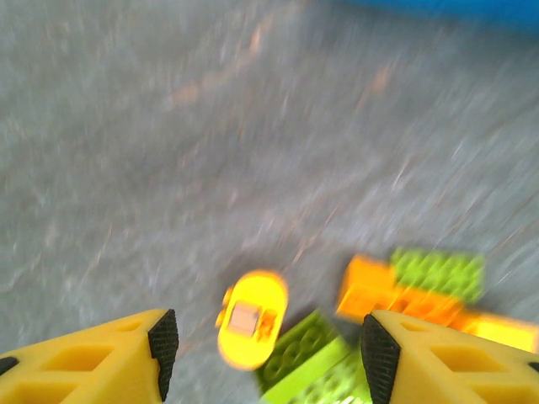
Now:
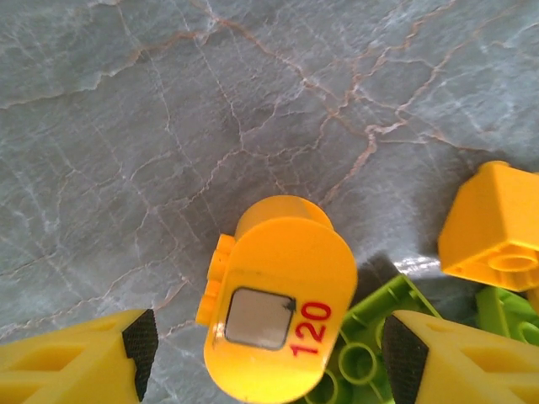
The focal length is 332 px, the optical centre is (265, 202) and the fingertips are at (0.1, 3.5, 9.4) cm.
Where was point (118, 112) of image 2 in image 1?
[192, 231]
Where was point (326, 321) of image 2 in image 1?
[275, 318]
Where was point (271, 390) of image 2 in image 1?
[248, 356]
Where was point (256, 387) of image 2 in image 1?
[241, 352]
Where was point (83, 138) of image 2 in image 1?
[175, 241]
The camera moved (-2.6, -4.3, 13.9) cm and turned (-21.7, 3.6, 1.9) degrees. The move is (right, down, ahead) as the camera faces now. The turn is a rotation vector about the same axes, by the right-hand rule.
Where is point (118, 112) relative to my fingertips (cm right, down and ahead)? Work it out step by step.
In image 1: (192, 231)
Lens distortion: small
Without the rotation = (192, 231) rotated by (21.7, -3.6, -1.9) degrees = (165, 105)
Parallax in x = 165 - 118 = 47 px
Pixels from centre = 165 - 265 = -100 px
Depth = (focal length * move right - pixels from centre * move ahead) / parallax = (332 * (-2.6) - (-100) * 13.9) / 47 = (-863.2 - (-1390)) / 47 = 526.8 / 47 = 11.2 cm
Right of the camera = (x - centre x) * depth / focal length = (118 - 265) * 11.2 / 332 = -5.0 cm
Down from the camera = (y - centre y) * depth / focal length = (112 - 202) * 11.2 / 332 = -3.0 cm
From the fingertips = (right, down, depth) - fingertips = (-5.0, -3.0, 11.2) - (0.1, 3.5, 9.4) = (-5.1, -6.5, 1.8) cm
Between the fingers? no
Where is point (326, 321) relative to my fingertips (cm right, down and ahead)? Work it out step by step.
In image 1: (275, 318)
Lens distortion: small
Without the rotation = (275, 318) rotated by (21.7, -3.6, -1.9) degrees = (256, 188)
Parallax in y = 188 - 321 = -133 px
Pixels from centre = 188 - 202 = -14 px
Depth = (focal length * move down - pixels from centre * move ahead) / parallax = (332 * (-4.3) - (-14) * 13.9) / (-133) = (-1427.6 - (-194.6)) / (-133) = -1233 / (-133) = 9.3 cm
Right of the camera = (x - centre x) * depth / focal length = (326 - 265) * 9.3 / 332 = 1.7 cm
Down from the camera = (y - centre y) * depth / focal length = (321 - 202) * 9.3 / 332 = 3.3 cm
From the fingertips = (right, down, depth) - fingertips = (1.7, 3.3, 9.3) - (0.1, 3.5, 9.4) = (1.6, -0.2, -0.1) cm
Between the fingers? yes
